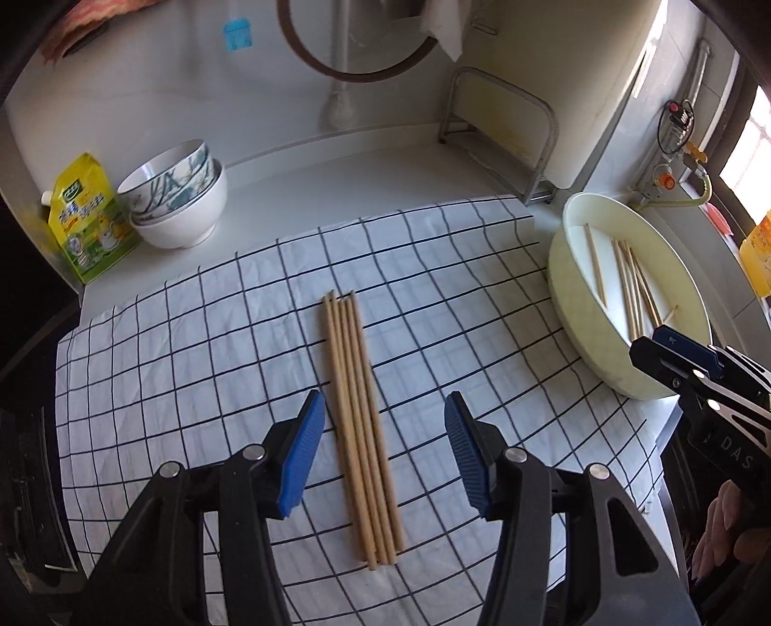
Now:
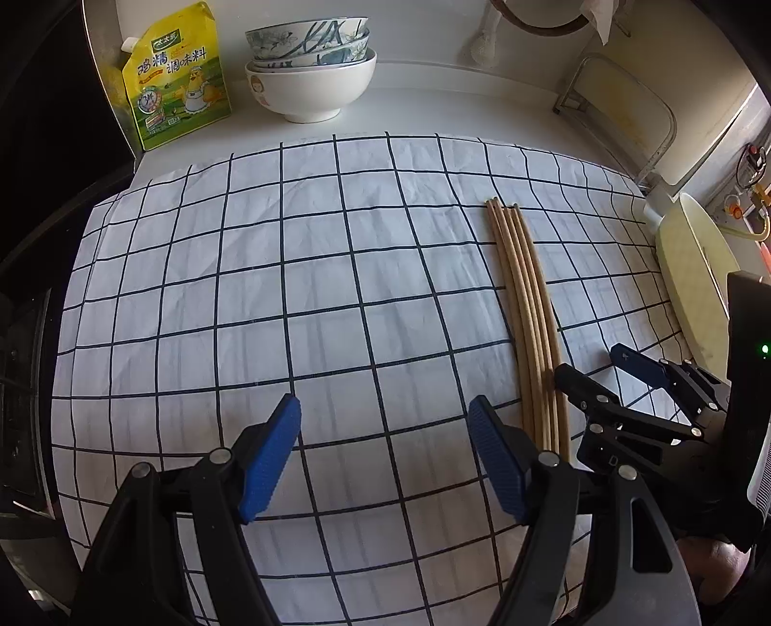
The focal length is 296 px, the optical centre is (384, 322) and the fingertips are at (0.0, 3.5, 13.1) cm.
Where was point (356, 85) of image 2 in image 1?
[214, 206]
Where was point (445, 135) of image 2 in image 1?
[285, 239]
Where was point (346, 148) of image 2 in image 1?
[208, 278]
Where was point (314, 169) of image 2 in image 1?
[188, 304]
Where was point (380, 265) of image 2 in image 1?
[231, 383]
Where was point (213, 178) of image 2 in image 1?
[128, 321]
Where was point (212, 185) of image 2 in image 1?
[128, 326]
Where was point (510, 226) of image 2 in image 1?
[340, 318]
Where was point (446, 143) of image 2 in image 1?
[285, 248]
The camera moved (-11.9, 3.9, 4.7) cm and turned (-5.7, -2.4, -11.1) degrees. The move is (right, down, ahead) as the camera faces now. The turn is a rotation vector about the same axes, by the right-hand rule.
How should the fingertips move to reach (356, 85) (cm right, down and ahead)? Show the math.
Match in image 1: (214, 206)
Lens distortion: too large to triangulate
Depth ≈ 20.2 cm
Right of the camera ≈ -2.5 cm
Down from the camera ≈ -21.4 cm
From the fingertips = (right, down, depth) − fingertips = (-2.5, -21.4, 20.2) − (0.0, 3.5, 13.1) = (-2.5, -24.9, 7.1) cm
Would closing now pinch that exact spot? no
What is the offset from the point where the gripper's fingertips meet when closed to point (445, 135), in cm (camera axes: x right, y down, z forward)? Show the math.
Match in image 1: (285, 239)
Lens distortion: too large to triangulate
Depth ≈ 21.5 cm
Right of the camera ≈ 5.3 cm
Down from the camera ≈ -16.2 cm
From the fingertips = (right, down, depth) − fingertips = (5.3, -16.2, 21.5) − (0.0, 3.5, 13.1) = (5.3, -19.7, 8.4) cm
Would closing now pinch that exact spot? no
